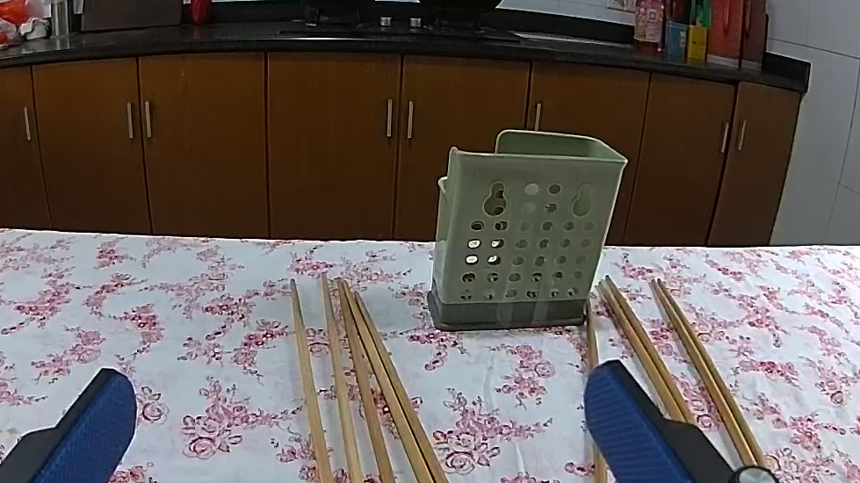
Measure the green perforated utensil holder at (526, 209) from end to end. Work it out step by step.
Real size ≈ 15.9 cm
Edges: (518, 327), (536, 132)
Apparent size = √((536 - 518)² + (327 - 132)²) = 196 px
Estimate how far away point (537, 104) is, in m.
1.55
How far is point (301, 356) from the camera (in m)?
0.38
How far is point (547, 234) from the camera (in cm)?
38.8
